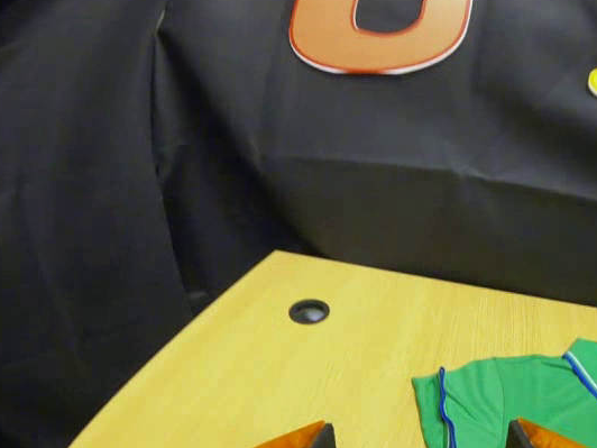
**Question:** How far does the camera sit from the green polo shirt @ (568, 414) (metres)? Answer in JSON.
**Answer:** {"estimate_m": 0.210}

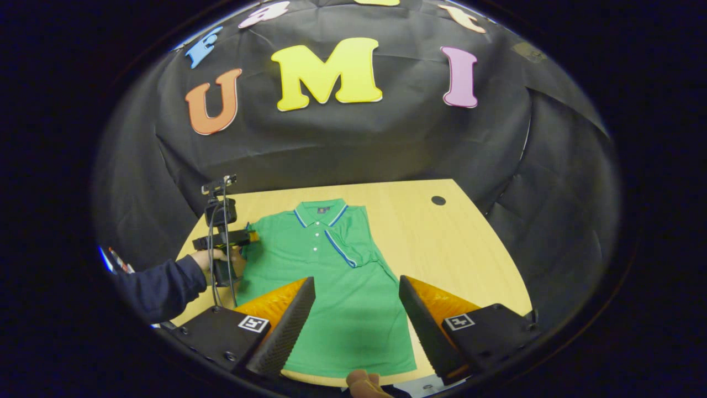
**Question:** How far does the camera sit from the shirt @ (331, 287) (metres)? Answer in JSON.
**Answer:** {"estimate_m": 0.351}

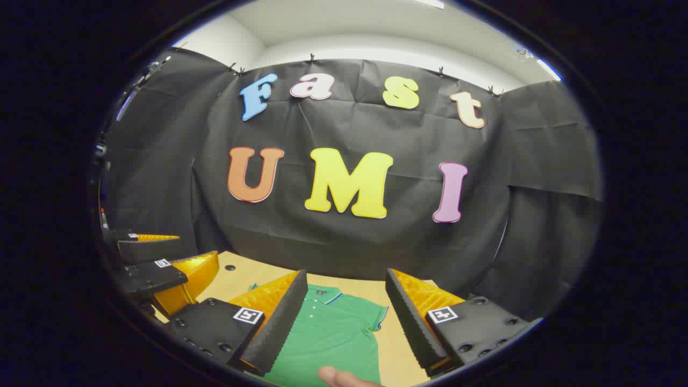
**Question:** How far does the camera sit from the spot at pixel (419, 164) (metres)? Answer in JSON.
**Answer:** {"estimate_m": 0.756}

